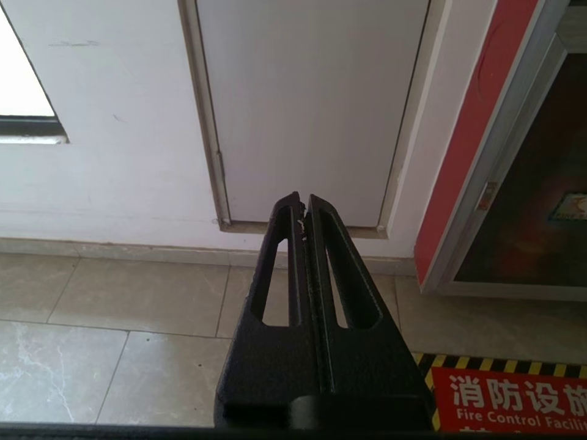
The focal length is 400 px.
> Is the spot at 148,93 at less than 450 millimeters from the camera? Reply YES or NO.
NO.
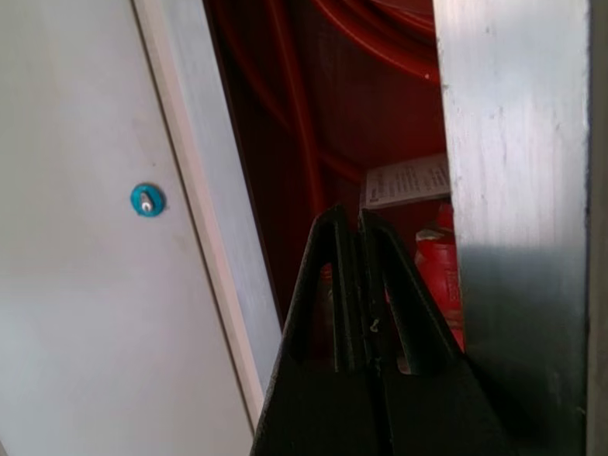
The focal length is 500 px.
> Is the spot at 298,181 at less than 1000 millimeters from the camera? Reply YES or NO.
YES.
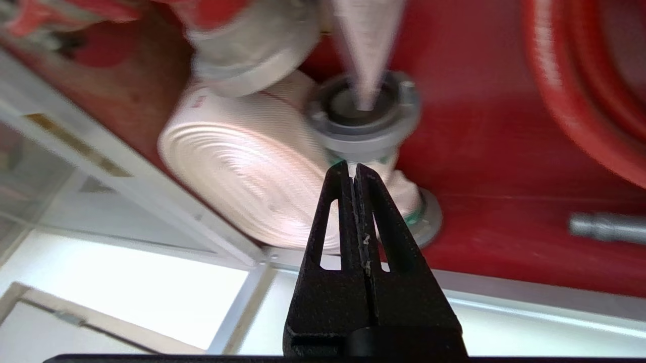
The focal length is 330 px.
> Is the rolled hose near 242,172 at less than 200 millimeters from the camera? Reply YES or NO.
NO.
